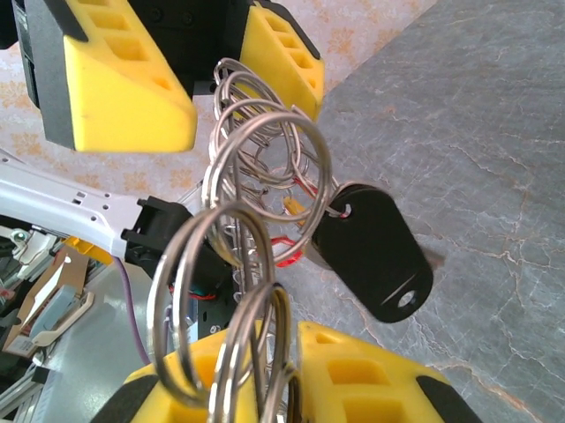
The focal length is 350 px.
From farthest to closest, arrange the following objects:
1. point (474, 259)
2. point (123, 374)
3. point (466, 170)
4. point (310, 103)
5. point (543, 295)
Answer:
1. point (123, 374)
2. point (466, 170)
3. point (474, 259)
4. point (543, 295)
5. point (310, 103)

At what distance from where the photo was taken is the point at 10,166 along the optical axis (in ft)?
1.20

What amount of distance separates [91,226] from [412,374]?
1.297ft

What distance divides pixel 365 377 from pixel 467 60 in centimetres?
48.5

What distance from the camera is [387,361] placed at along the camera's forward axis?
0.07 meters

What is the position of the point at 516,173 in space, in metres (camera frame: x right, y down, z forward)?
(0.209, -0.032, 0.311)

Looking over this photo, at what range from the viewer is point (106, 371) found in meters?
0.56

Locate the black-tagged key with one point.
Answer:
(374, 251)

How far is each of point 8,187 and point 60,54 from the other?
343 mm

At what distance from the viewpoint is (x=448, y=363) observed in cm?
25.8

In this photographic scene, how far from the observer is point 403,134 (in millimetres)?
436

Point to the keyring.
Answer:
[231,107]

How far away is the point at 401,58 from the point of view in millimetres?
542

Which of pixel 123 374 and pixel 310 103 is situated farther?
pixel 123 374

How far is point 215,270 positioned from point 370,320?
22.5 cm

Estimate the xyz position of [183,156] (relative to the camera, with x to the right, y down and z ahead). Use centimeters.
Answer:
(-21.2, -10.8, 71.0)

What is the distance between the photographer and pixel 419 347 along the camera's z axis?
276mm

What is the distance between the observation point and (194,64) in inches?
6.95

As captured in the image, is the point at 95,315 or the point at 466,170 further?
the point at 95,315
